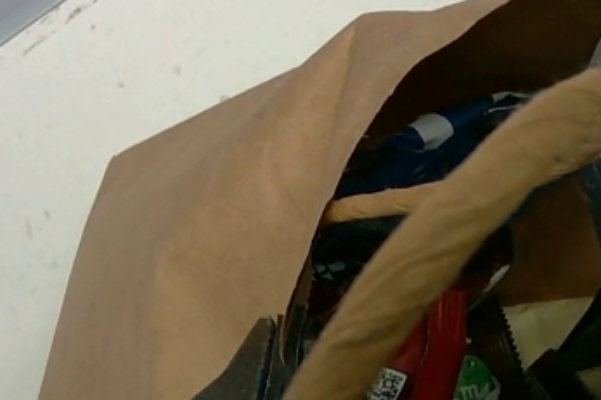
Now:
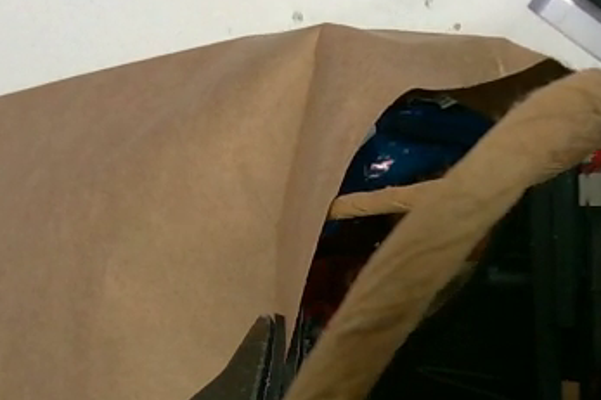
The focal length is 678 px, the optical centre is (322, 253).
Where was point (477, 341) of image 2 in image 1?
moved
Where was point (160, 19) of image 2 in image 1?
[103, 140]
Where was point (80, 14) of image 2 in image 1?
[32, 157]
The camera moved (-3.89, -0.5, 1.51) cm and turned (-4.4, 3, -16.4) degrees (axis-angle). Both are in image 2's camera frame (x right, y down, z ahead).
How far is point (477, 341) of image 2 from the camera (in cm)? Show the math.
Match in image 1: it moved, so can't triangulate
Depth ≈ 21.7 cm
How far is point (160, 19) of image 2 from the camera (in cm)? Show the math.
Match in image 1: (103, 140)
Lens distortion: small
Corrected for the turn = (103, 140) rotated by (4.4, -3, 16.4) degrees = (109, 19)
Parallax in x = 109 - 160 = -51 px
Pixels from centre = 109 - 322 = -213 px
Depth = (focal length · move right - pixels from centre · move ahead) / parallax = (678 · (-3.89) - (-213) · 1.51) / (-51) = (-2637.42 - (-321.63)) / (-51) = -2315.79 / (-51) = 45.4 cm
